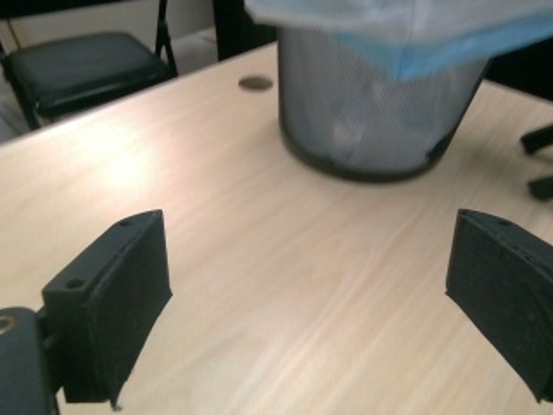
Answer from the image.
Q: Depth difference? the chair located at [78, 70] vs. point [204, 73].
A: 51.3 cm.
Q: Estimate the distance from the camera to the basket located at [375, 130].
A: 33.4 cm.
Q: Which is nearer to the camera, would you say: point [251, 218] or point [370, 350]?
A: Point [370, 350].
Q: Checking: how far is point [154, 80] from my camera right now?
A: 109.8 cm.
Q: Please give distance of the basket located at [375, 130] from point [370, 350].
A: 18.6 cm.
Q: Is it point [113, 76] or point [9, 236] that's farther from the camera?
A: Point [113, 76].
